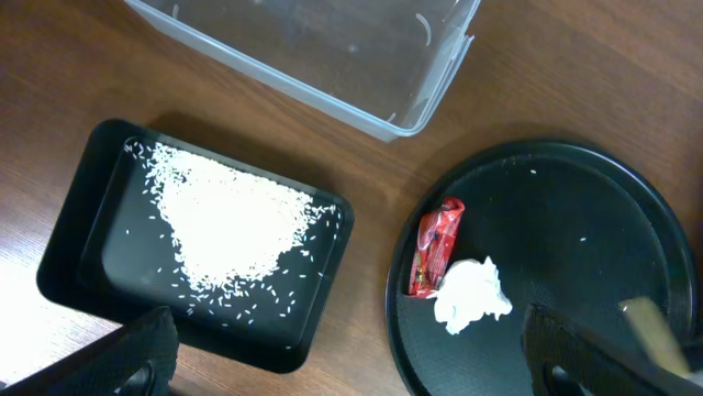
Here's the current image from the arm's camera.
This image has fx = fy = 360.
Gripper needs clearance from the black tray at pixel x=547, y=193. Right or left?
left
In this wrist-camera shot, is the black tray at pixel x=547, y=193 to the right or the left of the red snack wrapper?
right
